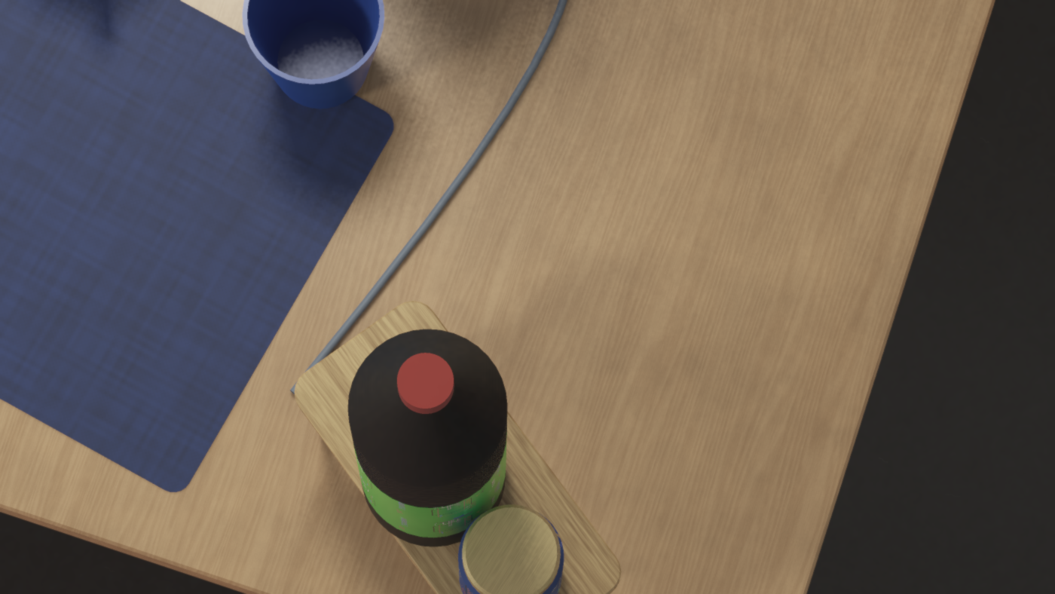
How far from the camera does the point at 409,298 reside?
7.870 feet

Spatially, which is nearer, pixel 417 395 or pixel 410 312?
pixel 417 395

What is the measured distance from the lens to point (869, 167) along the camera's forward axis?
7.940 feet

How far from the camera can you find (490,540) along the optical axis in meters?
2.176

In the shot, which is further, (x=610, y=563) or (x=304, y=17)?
(x=304, y=17)

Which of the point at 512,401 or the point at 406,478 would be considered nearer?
the point at 406,478

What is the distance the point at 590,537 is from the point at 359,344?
185 millimetres

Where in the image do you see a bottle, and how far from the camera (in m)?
[429, 435], 2.014 m

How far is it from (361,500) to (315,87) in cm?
26.5

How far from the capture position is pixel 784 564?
2.366 m

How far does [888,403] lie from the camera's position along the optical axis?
3332 mm

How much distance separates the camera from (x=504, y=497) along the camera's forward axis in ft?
7.489

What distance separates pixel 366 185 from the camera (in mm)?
2414

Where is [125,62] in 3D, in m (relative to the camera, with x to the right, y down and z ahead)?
(-0.261, -0.152, 2.428)

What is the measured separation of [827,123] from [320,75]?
0.330 metres

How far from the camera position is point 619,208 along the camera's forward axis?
2.413 metres

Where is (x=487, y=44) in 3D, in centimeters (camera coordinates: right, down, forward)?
(-2.6, -16.4, 243.5)

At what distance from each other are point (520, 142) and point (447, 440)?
440 millimetres

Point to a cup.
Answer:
[315,45]
